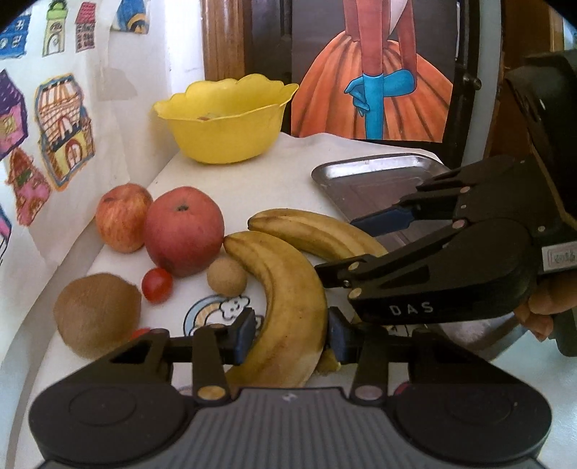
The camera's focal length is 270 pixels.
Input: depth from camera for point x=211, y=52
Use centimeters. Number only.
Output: 37.3
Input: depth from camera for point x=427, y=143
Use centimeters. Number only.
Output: 83.6
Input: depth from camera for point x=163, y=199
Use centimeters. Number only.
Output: 19.1
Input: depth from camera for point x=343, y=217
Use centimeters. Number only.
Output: 26.6
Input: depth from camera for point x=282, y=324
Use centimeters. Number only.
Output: 13.3
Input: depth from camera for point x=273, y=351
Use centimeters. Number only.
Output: 12.2
